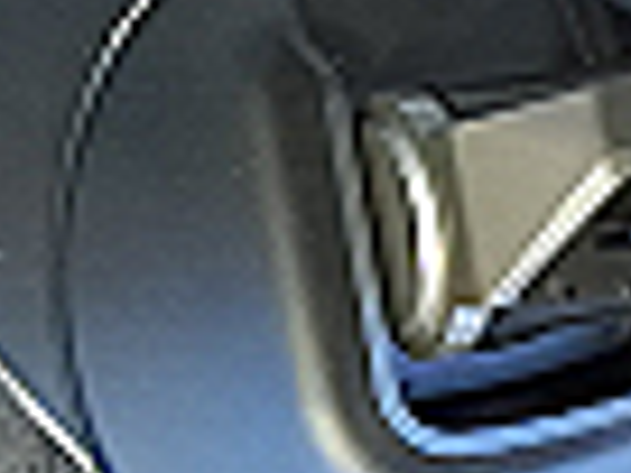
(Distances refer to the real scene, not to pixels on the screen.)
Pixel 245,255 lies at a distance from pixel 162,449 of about 0.10 m.
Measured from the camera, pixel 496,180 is 0.31 m away.
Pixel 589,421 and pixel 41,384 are 0.26 m apart.
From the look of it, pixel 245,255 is 0.41 m from the camera.
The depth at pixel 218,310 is 0.40 m.
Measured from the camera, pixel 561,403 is 0.43 m away.
